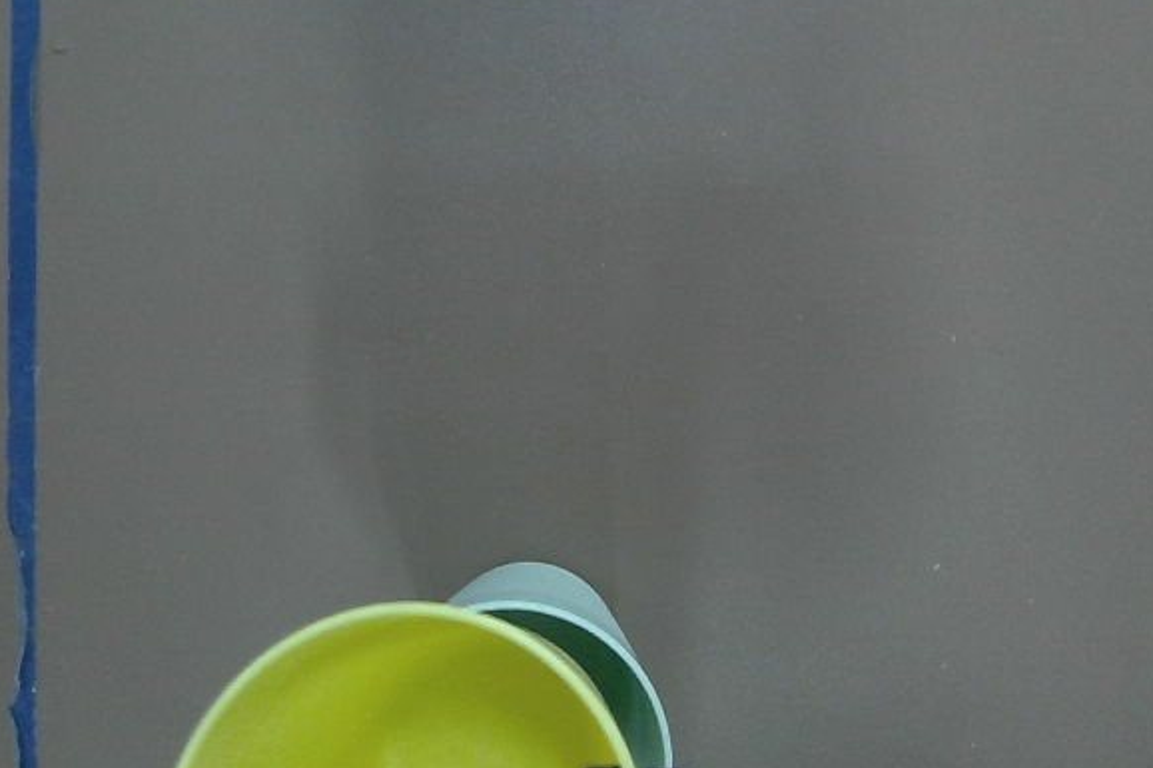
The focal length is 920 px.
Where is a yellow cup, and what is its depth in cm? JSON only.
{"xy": [389, 705], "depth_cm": 20.6}
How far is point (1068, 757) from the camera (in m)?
0.30
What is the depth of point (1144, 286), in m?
0.30
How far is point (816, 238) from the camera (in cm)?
30.6
